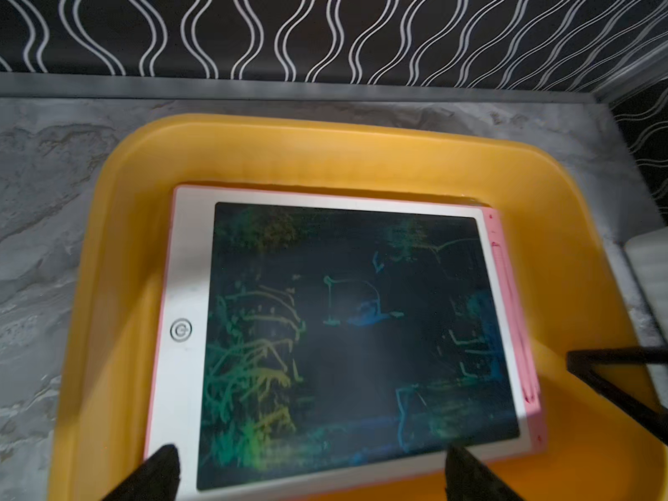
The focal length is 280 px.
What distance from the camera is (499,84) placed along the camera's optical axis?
1.294 ft

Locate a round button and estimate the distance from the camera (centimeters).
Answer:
[180, 331], 17.5 centimeters

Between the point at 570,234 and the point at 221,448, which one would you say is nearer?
the point at 221,448

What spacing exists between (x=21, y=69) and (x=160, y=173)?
0.167 metres

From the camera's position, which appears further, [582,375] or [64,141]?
[582,375]

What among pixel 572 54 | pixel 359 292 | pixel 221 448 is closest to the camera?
pixel 221 448

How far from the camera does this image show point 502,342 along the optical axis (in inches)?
10.49

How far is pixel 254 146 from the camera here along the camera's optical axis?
192 mm

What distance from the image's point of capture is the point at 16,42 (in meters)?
0.189

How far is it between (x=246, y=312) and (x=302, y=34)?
0.235 meters

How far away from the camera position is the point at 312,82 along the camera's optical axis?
0.970 ft

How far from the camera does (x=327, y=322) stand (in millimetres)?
207

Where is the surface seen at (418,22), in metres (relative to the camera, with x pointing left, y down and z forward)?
(-0.082, -0.209, 0.270)

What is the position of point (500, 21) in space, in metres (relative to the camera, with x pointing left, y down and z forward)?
(-0.174, -0.225, 0.296)

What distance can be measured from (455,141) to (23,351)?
330 millimetres

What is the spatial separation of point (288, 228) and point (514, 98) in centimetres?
41.7

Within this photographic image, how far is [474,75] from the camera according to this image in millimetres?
360

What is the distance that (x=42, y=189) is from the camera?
17.3 cm
